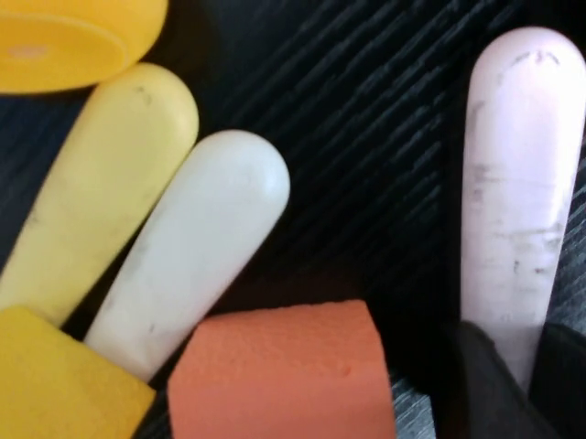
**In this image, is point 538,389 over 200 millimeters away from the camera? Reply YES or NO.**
NO

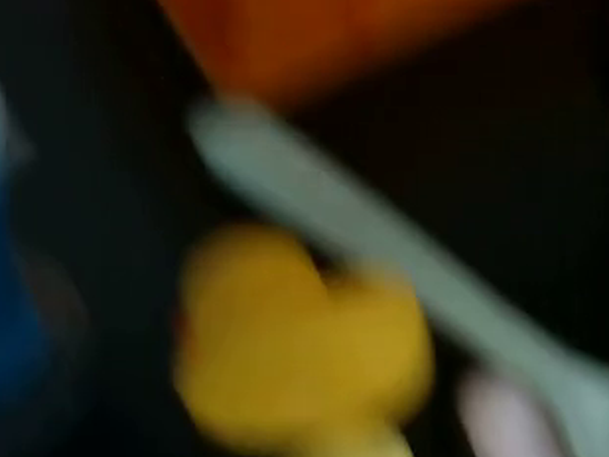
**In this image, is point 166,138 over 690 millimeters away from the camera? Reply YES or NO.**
NO

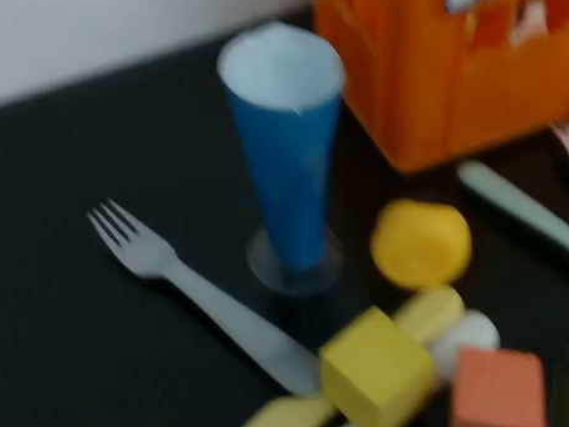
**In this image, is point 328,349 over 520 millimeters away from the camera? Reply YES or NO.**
NO

